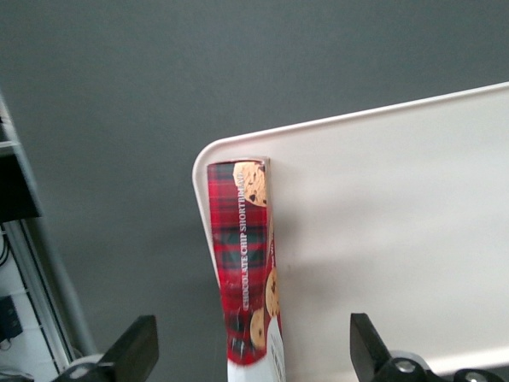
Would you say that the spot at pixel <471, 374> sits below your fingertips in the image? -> yes
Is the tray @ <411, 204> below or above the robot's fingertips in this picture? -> above
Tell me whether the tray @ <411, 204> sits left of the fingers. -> no
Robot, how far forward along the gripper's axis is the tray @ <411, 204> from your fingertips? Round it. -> 12 centimetres
